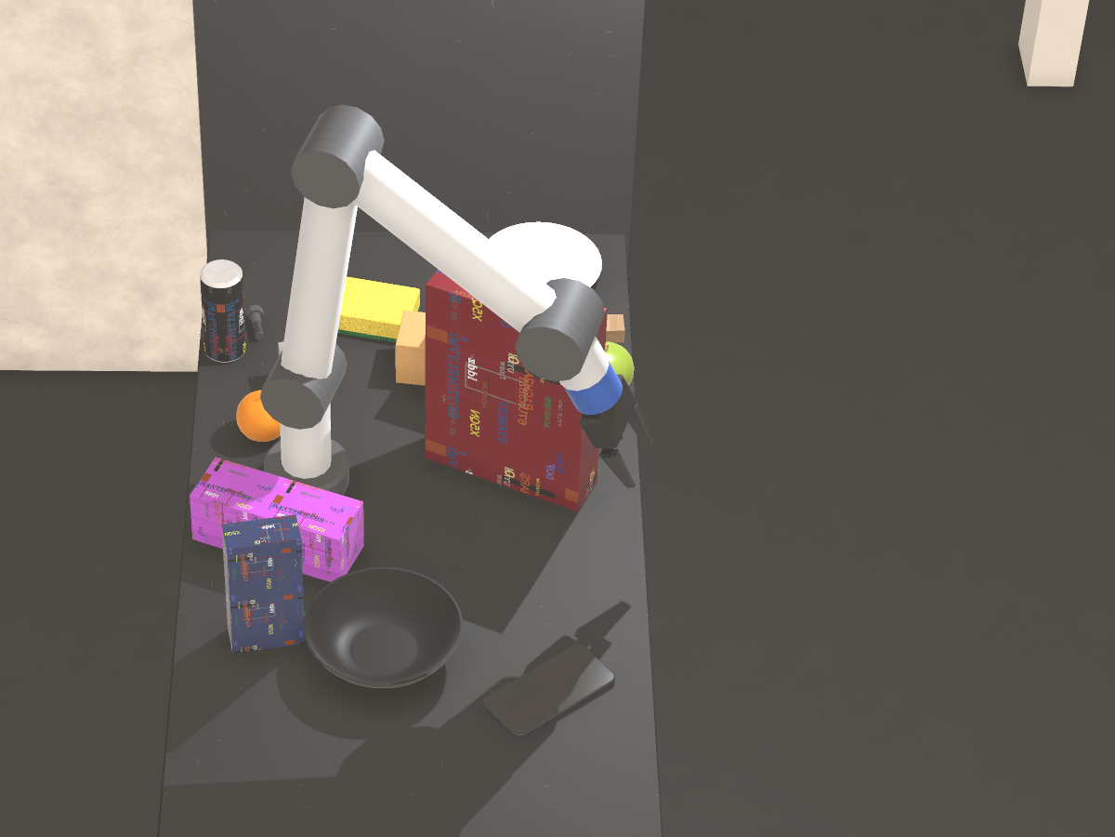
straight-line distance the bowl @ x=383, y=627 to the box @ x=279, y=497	0.20 metres
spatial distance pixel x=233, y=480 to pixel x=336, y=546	0.16 metres
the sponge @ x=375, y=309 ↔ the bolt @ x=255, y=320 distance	0.16 metres
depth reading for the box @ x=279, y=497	3.71 metres
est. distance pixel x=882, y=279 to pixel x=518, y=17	1.66 metres
